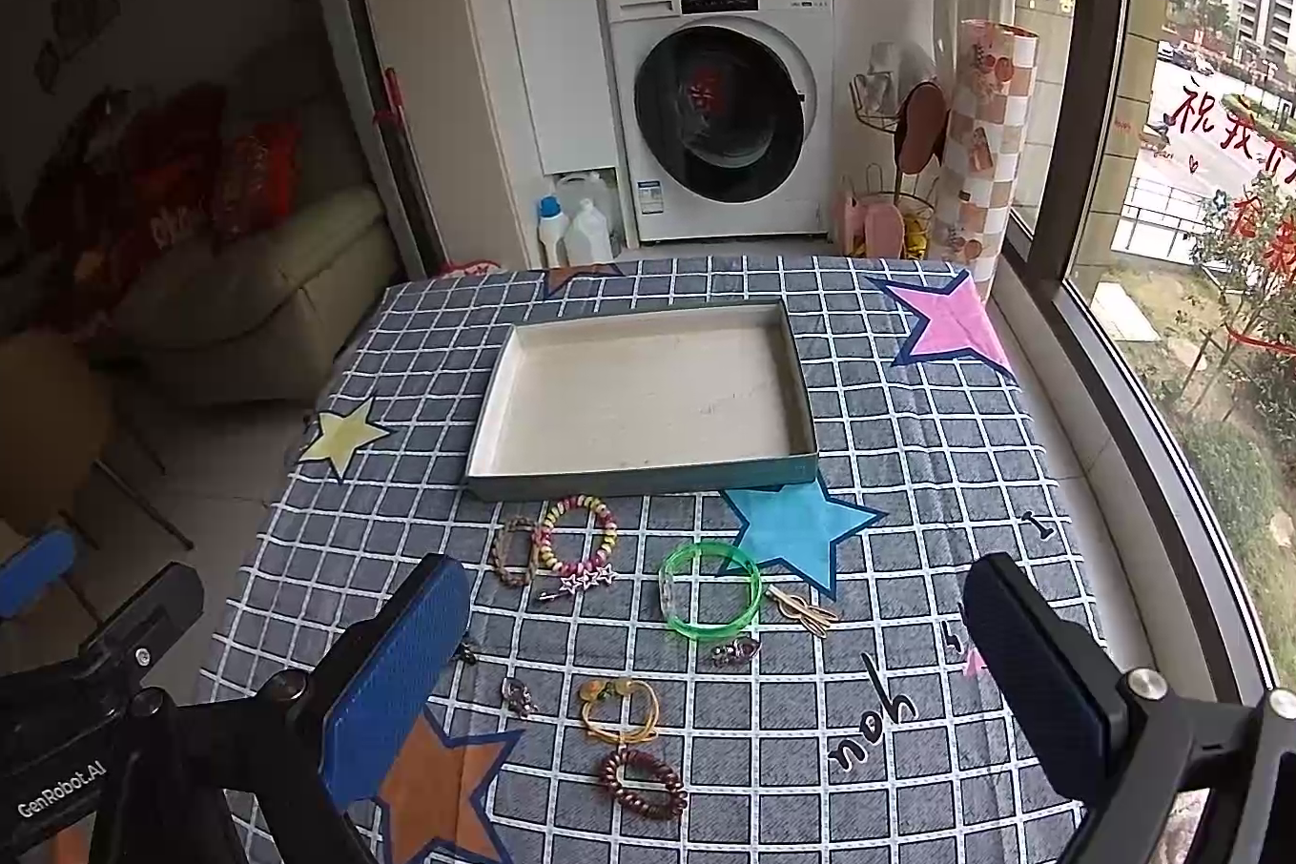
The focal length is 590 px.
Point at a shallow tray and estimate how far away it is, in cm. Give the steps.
Position in the image: (642, 401)
Opposite edges: (479, 419), (805, 388)
Size in the image = √((805 - 479)² + (419 - 388)²) = 327 px
Physical size ≈ 30.5 cm
Depth = focal length · physical size / size in the image = 590 · 30.5 / 327 = 55.0 cm
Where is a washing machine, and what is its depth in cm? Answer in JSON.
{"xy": [721, 53], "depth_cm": 126.3}
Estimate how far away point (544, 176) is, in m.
1.631
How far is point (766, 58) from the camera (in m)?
1.219
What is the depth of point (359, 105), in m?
1.142
